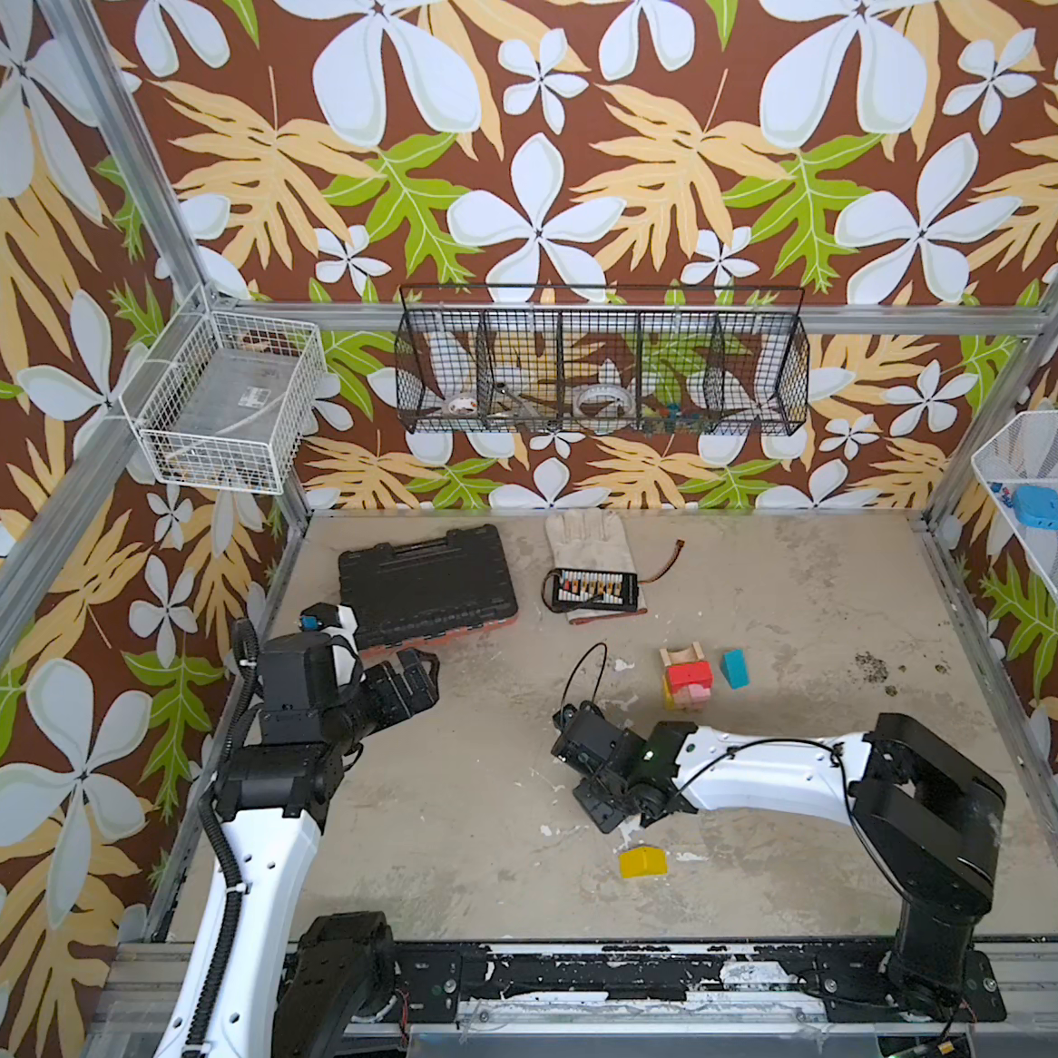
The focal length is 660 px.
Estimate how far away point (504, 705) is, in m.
0.987
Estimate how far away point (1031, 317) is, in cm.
95.6
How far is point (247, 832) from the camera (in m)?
0.488
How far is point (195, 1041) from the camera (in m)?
0.398
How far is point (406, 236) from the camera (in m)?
0.869
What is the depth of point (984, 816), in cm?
49.1
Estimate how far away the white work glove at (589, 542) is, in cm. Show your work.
Real size ≈ 13.4 cm
Endpoints: (551, 542), (627, 542)
Size in pixels = 627 - 551 = 76 px
Distance from the camera = focal length * real size / size in pixels = 660 * 13.4 / 76 = 116.4 cm
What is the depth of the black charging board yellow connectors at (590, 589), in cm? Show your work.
Real size ≈ 15.7 cm
Endpoints: (542, 589), (638, 589)
Size in pixels = 638 - 542 = 96 px
Distance from the camera = focal length * real size / size in pixels = 660 * 15.7 / 96 = 107.9 cm
